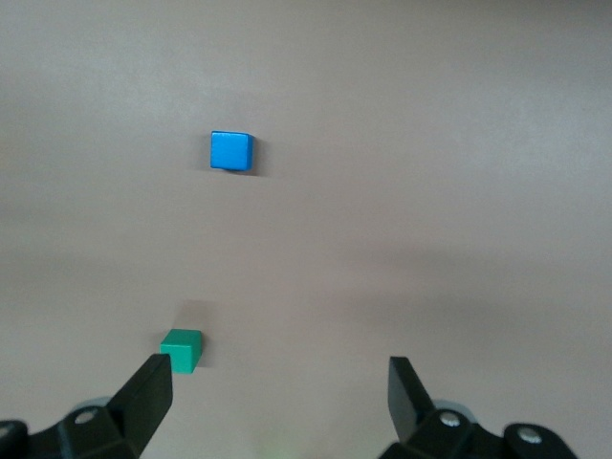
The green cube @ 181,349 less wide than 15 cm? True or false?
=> true
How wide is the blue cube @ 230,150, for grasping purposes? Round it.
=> 5 cm
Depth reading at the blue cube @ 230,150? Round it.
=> 50 cm
